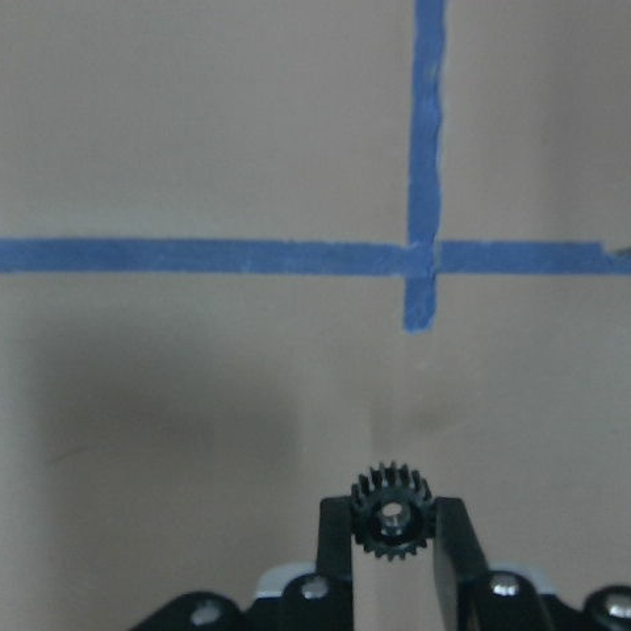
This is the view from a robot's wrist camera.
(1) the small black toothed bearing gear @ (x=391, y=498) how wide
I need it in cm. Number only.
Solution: 2.0
